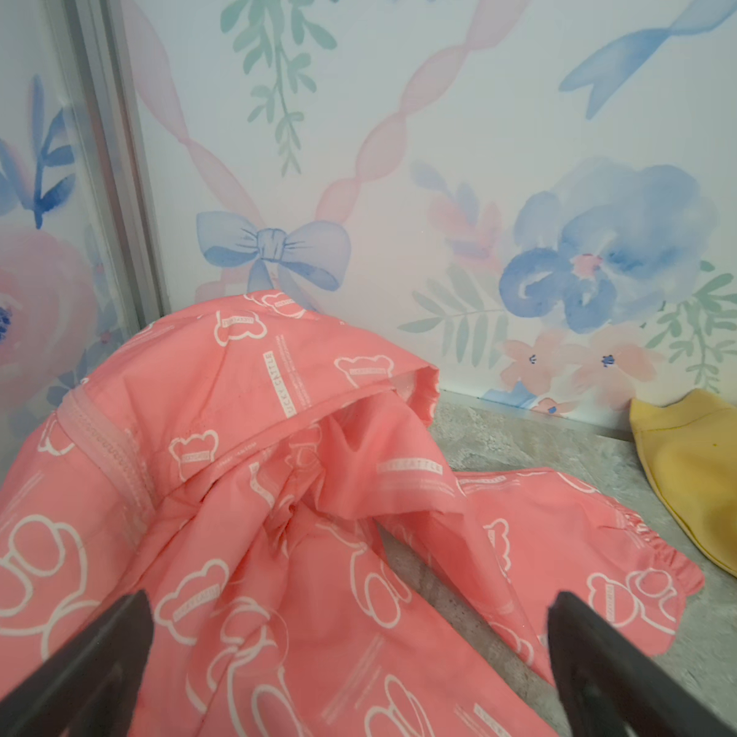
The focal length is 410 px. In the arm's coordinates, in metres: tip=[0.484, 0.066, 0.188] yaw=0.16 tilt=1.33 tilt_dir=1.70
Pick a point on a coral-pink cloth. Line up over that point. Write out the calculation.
Coral-pink cloth: at (207, 479)
Spot straight below the gripper: (315, 725)
Error right in the picture ~ -0.061 m
Error up in the picture ~ 0.092 m
Picture right, in the arm's axes = (cos(yaw), sin(yaw)) = (cos(0.16), sin(0.16)) = (0.987, 0.159)
Picture up, in the arm's axes = (-sin(yaw), cos(yaw)) = (-0.159, 0.987)
Move = error right * picture right + error up * picture up = -0.061 * (0.987, 0.159) + 0.092 * (-0.159, 0.987) = (-0.075, 0.081) m
Target = tip + move = (0.484, 0.066) + (-0.075, 0.081) = (0.409, 0.147) m
Length of the move = sqrt((-0.075)**2 + 0.081**2) = 0.110 m
Already lined up (within 0.02 m)? 0.110 >= 0.02, so no
